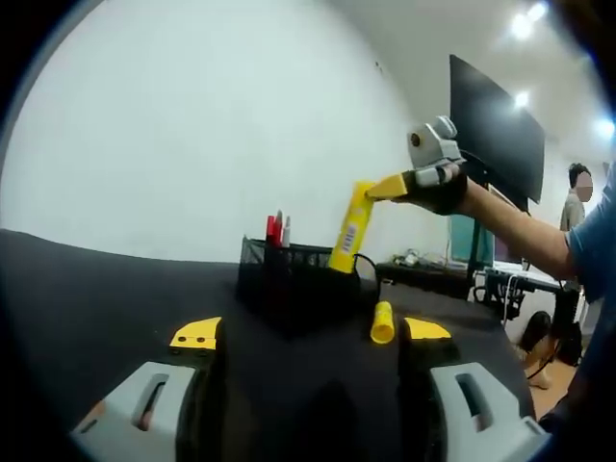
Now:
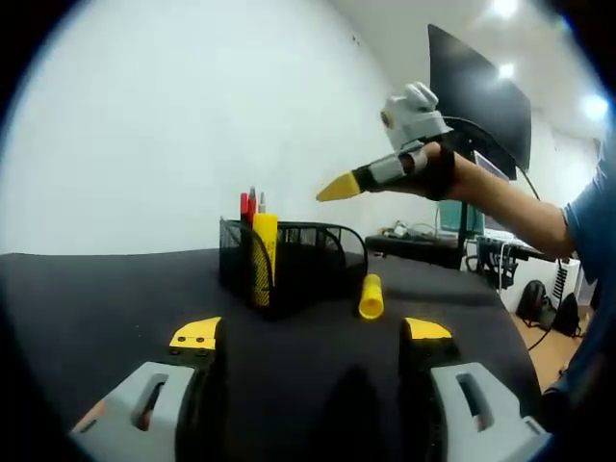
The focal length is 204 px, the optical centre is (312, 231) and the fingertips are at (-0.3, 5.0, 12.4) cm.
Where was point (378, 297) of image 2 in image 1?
[389, 323]
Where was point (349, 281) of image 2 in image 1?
[363, 307]
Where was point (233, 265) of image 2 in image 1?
[253, 281]
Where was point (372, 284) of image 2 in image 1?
[383, 311]
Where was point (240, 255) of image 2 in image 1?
[261, 272]
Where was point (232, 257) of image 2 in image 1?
[252, 273]
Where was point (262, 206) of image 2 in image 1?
[287, 229]
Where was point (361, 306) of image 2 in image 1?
[373, 331]
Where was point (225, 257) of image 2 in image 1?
[245, 273]
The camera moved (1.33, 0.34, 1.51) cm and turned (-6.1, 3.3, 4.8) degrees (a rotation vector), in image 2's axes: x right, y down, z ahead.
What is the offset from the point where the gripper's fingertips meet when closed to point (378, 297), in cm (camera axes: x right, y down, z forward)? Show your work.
In image 1: (389, 323)
Lens distortion: too large to triangulate
Estimated depth ≈ 22.7 cm
Right of the camera ≈ 7.9 cm
Down from the camera ≈ 7.9 cm
Offset = (right, down, depth) − fingertips = (7.9, 7.9, 22.7) − (-0.3, 5.0, 12.4) = (8.2, 2.9, 10.3) cm
Between the fingers? no
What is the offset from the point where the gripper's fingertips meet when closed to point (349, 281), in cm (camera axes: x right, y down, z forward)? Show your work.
In image 1: (363, 307)
Lens distortion: small
With the camera's turn undone = (363, 307) rotated by (6.1, -3.3, -4.8) degrees = (354, 279)
Disparity in x = 354 − 349 = 5 px, too small to triangulate
Estimated depth ≈ 36.8 cm
Right of the camera ≈ 7.0 cm
Down from the camera ≈ 9.3 cm
Offset = (right, down, depth) − fingertips = (7.0, 9.3, 36.8) − (-0.3, 5.0, 12.4) = (7.3, 4.3, 24.4) cm
Between the fingers? no
